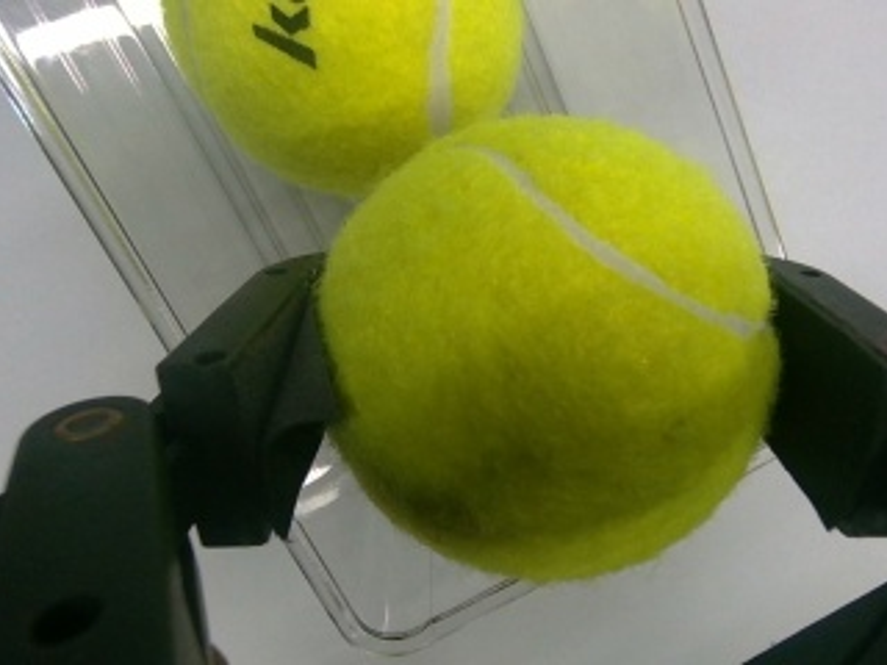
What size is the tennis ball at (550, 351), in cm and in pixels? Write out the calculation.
True span ~ 6.5 cm
Edges: (526, 117), (574, 577)
Span in pixels = sqrt((574 - 526)**2 + (577 - 117)**2) = 462 px
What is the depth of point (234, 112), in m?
0.102
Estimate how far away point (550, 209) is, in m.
0.074
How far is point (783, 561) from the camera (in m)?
0.210
